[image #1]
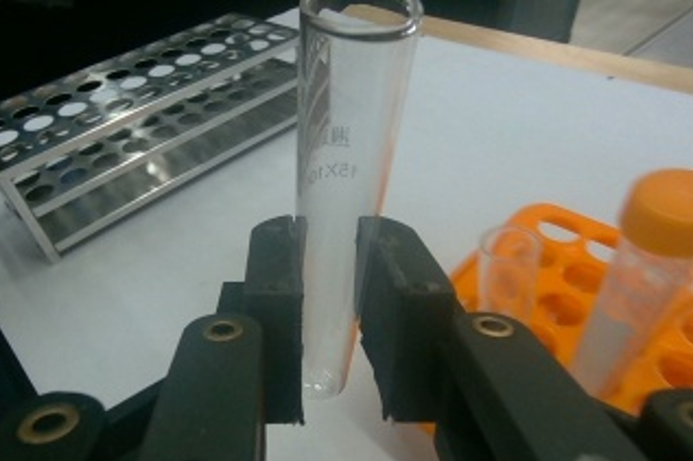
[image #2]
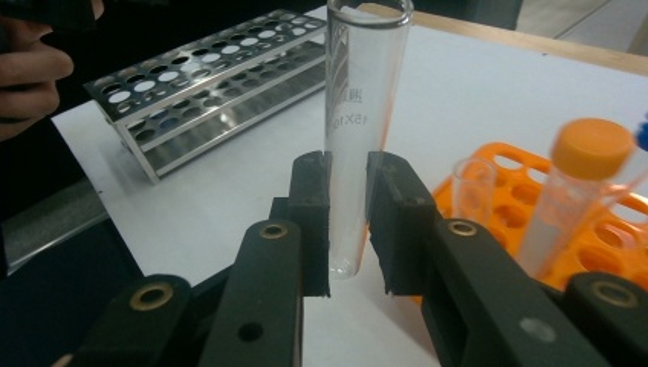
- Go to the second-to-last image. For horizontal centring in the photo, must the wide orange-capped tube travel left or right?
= left
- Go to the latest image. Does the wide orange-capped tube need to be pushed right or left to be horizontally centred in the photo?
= left
